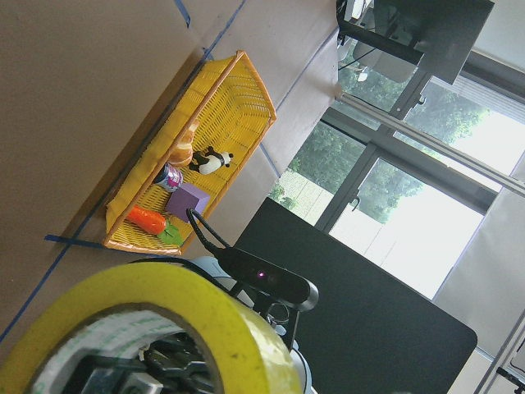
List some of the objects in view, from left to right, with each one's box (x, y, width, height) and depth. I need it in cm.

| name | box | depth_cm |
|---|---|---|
| yellow woven basket | [103, 51, 173, 203] | 83.6 |
| orange toy carrot | [126, 205, 41, 30] | 75.0 |
| small can | [153, 163, 30, 30] | 69.1 |
| purple block | [166, 183, 44, 39] | 79.1 |
| toy croissant | [168, 120, 31, 47] | 68.0 |
| toy panda | [189, 146, 45, 29] | 80.4 |
| black monitor | [338, 0, 156, 84] | 113.2 |

